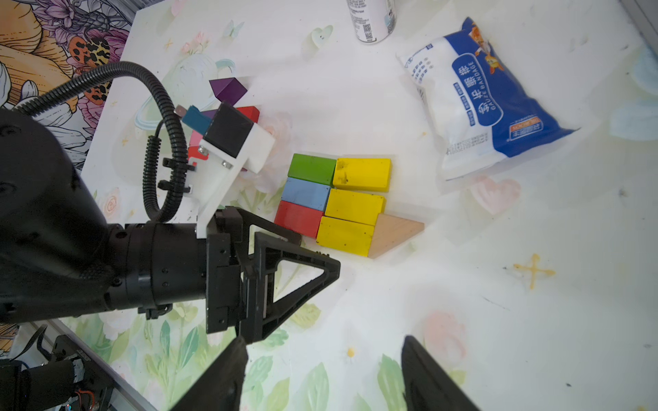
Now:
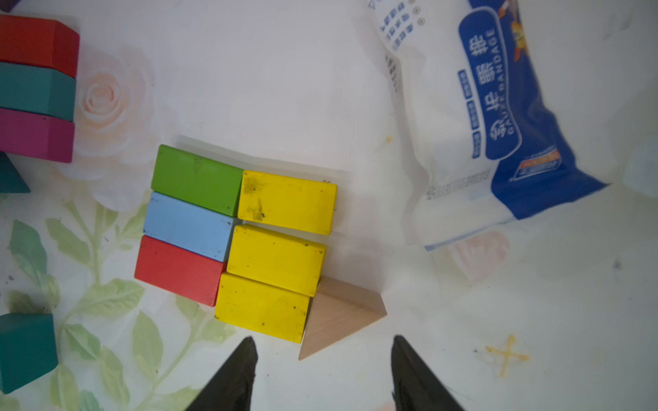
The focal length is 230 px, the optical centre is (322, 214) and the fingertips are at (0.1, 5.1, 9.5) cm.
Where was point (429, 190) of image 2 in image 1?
[447, 150]
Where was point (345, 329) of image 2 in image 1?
[397, 234]
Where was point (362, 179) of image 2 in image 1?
[408, 157]
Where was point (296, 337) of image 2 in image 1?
[366, 252]
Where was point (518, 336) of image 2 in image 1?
[541, 255]
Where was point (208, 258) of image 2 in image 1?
[314, 209]
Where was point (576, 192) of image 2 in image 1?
[554, 138]
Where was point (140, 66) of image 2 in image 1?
[286, 120]
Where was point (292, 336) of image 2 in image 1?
[364, 252]
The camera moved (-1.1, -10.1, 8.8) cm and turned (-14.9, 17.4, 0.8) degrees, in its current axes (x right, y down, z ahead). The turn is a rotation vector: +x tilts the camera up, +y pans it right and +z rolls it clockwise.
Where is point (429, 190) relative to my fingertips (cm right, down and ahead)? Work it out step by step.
In image 1: (447, 150)
Lens distortion: small
With the camera's turn undone = (447, 150) rotated by (14.9, -17.4, -0.8) degrees = (374, 89)
Parallax in y = 89 - 190 = -101 px
Pixels from centre = 89 - 214 = -125 px
Depth = (focal length × move down - pixels from centre × move ahead) / parallax = (230 × (-10.1) - (-125) × 8.8) / (-101) = (-2323 - (-1100)) / (-101) = -1223 / (-101) = 12.1 cm
Right of the camera = (x - centre x) × depth / focal length = (429 - 322) × 12.1 / 230 = 5.6 cm
Down from the camera = (y - centre y) × depth / focal length = (190 - 214) × 12.1 / 230 = -1.3 cm
From the fingertips = (right, down, depth) - fingertips = (5.6, -1.3, 12.1) - (0.1, 5.1, 9.5) = (5.5, -6.4, 2.6) cm
Would closing now pinch that exact spot? no
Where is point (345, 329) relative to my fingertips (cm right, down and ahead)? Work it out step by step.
In image 1: (397, 234)
Lens distortion: small
With the camera's turn undone = (397, 234) rotated by (14.9, -17.4, -0.8) degrees = (325, 173)
Parallax in y = 173 - 329 = -156 px
Pixels from centre = 173 - 214 = -41 px
Depth = (focal length × move down - pixels from centre × move ahead) / parallax = (230 × (-10.1) - (-41) × 8.8) / (-156) = (-2323 - (-360.8)) / (-156) = -1962.2 / (-156) = 12.6 cm
Right of the camera ≈ 1.3 cm
Down from the camera ≈ 5.9 cm
From the fingertips = (right, down, depth) - fingertips = (1.3, 5.9, 12.6) - (0.1, 5.1, 9.5) = (1.2, 0.8, 3.1) cm
Would closing now pinch that exact spot? no
